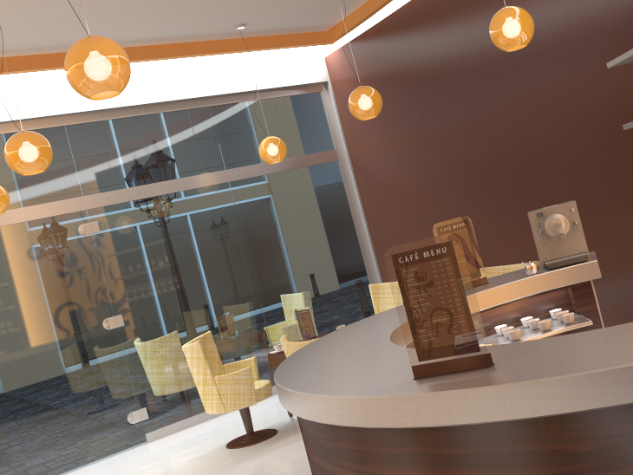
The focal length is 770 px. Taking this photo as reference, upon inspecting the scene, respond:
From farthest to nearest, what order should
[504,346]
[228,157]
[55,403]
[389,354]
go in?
[228,157] → [55,403] → [389,354] → [504,346]

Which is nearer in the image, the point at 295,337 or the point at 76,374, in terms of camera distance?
the point at 76,374

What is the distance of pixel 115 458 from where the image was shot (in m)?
7.74

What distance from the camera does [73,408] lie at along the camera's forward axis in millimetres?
7767

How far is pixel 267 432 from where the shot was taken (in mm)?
7043

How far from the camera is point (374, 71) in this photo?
29.2 ft

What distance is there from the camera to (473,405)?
206cm

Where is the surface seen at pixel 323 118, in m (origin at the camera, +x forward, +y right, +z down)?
(9.67, 0.08, -1.50)

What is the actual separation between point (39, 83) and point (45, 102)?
0.20 metres

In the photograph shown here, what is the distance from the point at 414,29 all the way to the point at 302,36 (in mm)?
1541

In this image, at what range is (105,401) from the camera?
793 cm

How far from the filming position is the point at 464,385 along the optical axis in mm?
2119

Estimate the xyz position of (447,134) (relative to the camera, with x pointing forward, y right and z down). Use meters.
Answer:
(8.04, 1.38, -1.08)

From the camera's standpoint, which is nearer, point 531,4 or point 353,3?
point 531,4

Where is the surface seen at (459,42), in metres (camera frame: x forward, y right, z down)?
(7.54, 1.41, -1.93)

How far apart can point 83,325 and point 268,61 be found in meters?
3.75

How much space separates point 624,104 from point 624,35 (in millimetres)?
510

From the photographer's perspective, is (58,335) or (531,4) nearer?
(531,4)

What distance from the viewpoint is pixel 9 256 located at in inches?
302

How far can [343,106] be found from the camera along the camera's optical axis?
9.57 meters

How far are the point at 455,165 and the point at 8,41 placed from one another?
14.6 ft

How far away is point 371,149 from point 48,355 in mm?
4269

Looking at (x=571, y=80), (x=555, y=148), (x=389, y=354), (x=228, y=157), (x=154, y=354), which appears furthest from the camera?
(x=228, y=157)
